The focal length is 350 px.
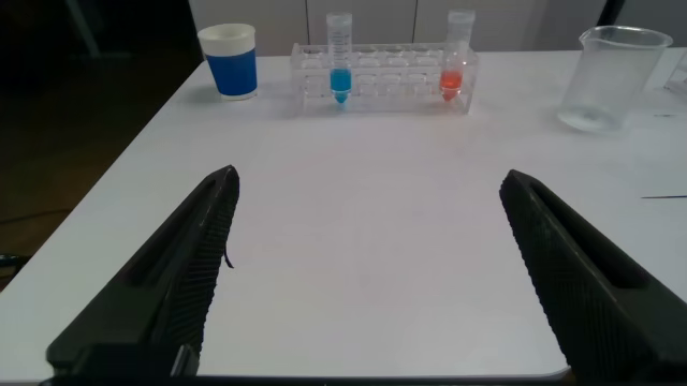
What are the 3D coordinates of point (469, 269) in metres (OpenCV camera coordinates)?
(0.105, 0.062, 0.275)

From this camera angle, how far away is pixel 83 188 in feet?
5.29

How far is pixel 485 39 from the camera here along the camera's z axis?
1.14 metres

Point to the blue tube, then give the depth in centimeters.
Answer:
(340,75), 44.3 centimeters

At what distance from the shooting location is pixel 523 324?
0.24 metres

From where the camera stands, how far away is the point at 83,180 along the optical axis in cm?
165.7

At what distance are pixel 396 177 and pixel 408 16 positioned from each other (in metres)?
1.13

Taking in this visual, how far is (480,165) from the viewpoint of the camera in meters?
0.38

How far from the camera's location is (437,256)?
28.6cm

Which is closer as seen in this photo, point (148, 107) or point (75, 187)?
point (75, 187)

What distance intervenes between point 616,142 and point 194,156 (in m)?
0.50

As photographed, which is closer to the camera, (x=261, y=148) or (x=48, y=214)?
(x=261, y=148)

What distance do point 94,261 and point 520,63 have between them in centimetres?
67.3

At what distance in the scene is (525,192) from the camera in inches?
4.02

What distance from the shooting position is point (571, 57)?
619 millimetres

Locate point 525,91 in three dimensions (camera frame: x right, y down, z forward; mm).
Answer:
(282, -150, 515)

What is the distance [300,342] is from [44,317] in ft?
0.62
